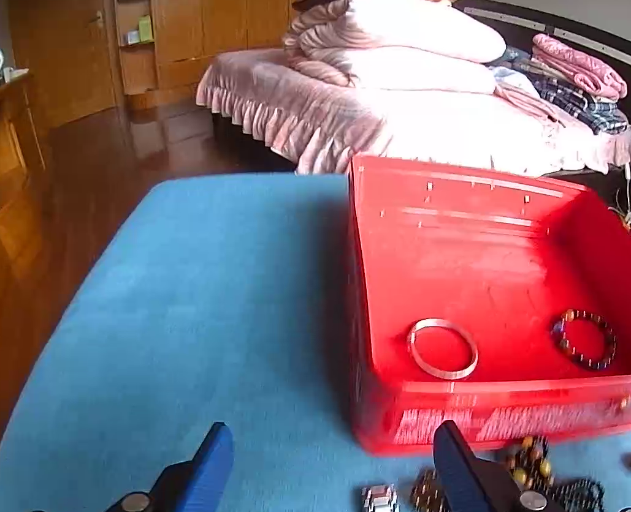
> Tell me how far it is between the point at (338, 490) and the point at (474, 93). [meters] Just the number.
1.353
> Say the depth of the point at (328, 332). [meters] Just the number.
0.239
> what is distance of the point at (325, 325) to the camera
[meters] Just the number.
0.244
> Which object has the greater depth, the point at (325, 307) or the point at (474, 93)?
point at (474, 93)
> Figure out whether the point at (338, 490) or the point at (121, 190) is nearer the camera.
point at (338, 490)
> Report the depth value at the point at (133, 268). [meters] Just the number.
0.294
